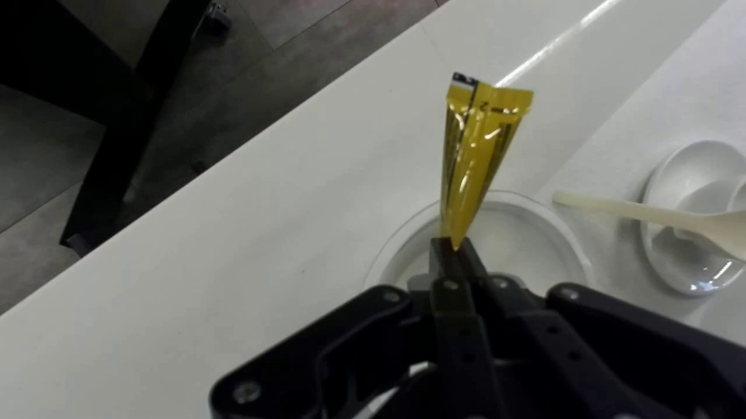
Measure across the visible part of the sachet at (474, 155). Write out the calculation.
Real size ≈ 5.7 cm
Edges: (452, 246), (492, 86)
Size in the image = √((492 - 452)² + (246 - 86)²) = 165 px
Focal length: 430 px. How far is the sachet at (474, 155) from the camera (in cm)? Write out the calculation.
Depth = focal length · real size / size in the image = 430 · 5.7 / 165 = 14.9 cm
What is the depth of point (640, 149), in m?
0.326
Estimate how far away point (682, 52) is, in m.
0.328
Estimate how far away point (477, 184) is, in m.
0.147
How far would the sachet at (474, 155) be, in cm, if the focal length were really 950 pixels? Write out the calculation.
Depth = focal length · real size / size in the image = 950 · 5.7 / 165 = 32.8 cm
